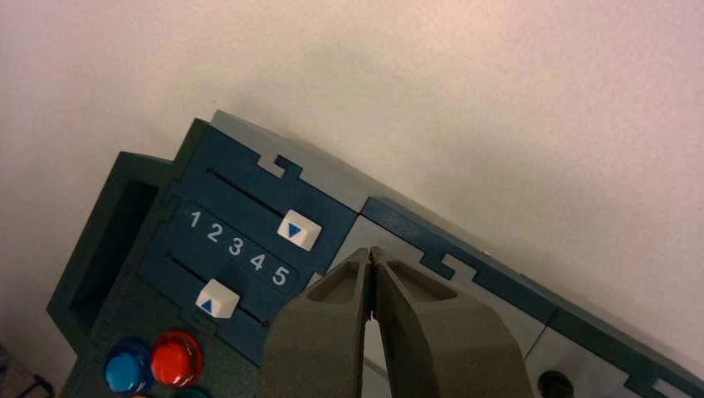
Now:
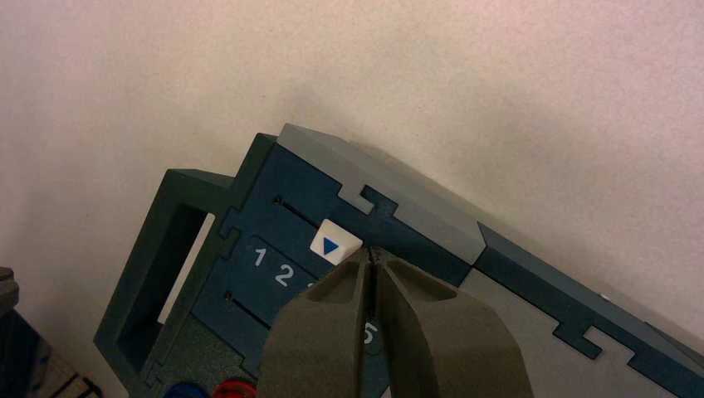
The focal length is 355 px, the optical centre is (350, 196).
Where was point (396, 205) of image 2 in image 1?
[301, 169]
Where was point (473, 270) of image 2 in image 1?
[360, 217]
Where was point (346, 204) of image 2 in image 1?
[264, 171]
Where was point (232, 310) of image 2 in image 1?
[171, 267]
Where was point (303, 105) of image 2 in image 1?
[246, 108]
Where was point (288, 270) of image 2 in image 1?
[218, 228]
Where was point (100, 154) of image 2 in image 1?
[63, 156]
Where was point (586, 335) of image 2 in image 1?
[444, 262]
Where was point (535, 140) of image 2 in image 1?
[434, 132]
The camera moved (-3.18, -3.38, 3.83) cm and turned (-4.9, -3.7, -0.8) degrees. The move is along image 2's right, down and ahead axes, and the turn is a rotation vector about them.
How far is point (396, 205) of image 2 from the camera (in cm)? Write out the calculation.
Same point in image 1: (301, 169)
Lens distortion: small
Without the rotation = (301, 169) rotated by (4.9, 3.7, 0.8) degrees = (324, 138)
Parallax in x = 324 - 396 = -72 px
Pixels from centre = 324 - 350 = -26 px
Depth = (focal length * move right - pixels from centre * move ahead) / parallax = (355 * (-3.18) - (-26) * 3.83) / (-72) = (-1128.9 - (-99.58)) / (-72) = -1029.32 / (-72) = 14.3 cm
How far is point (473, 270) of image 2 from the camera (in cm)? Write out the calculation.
Same point in image 1: (360, 217)
Lens distortion: small
Without the rotation = (360, 217) rotated by (4.9, 3.7, 0.8) degrees = (383, 187)
Parallax in x = 383 - 473 = -90 px
Pixels from centre = 383 - 350 = 33 px
Depth = (focal length * move right - pixels from centre * move ahead) / parallax = (355 * (-3.18) - 33 * 3.83) / (-90) = (-1128.9 - 126.39) / (-90) = -1255.29 / (-90) = 13.9 cm
